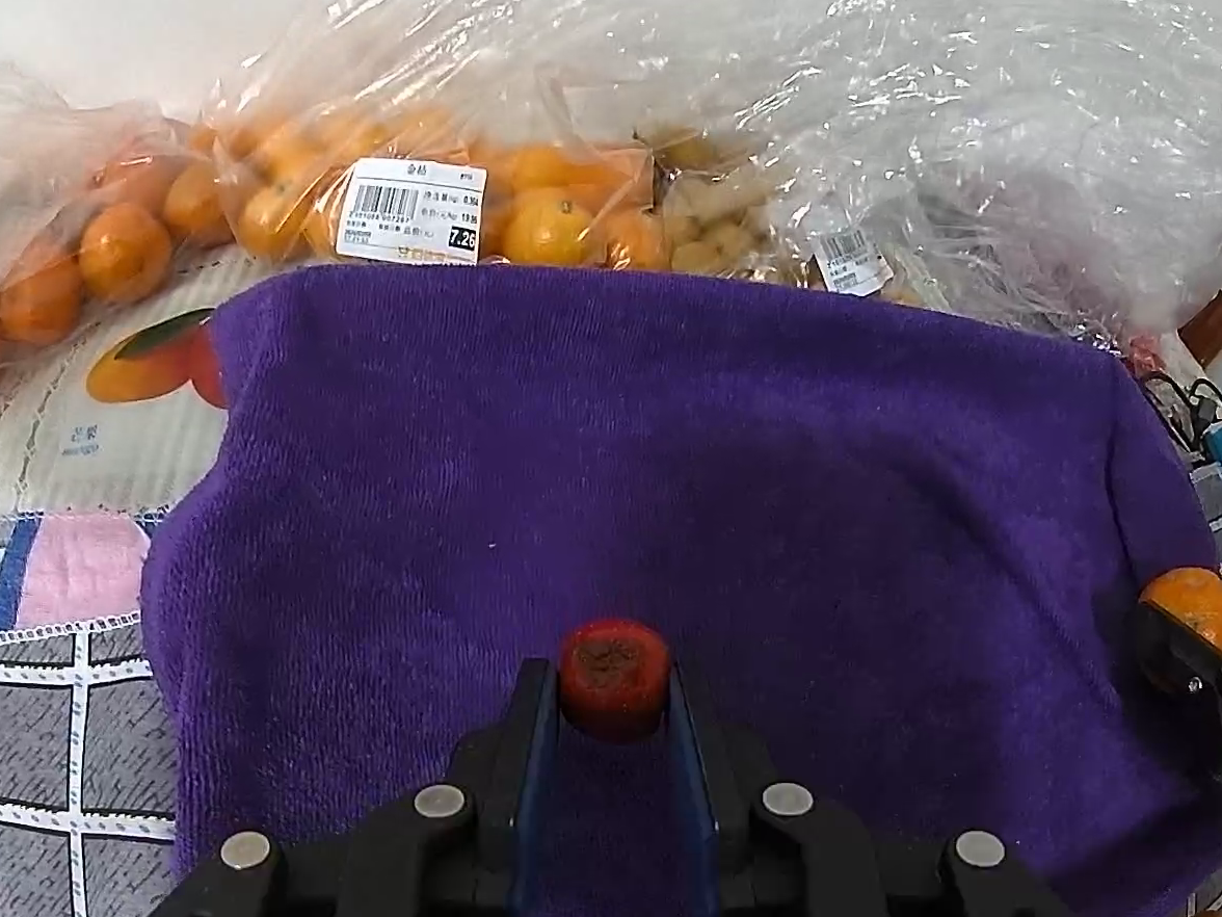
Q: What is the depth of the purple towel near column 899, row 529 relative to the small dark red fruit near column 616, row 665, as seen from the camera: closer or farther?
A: Farther.
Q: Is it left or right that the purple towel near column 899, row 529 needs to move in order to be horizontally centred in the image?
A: Left.
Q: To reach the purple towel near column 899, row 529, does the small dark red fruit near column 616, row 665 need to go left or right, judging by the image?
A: Right.
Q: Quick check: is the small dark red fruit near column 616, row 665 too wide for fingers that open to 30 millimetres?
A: No.
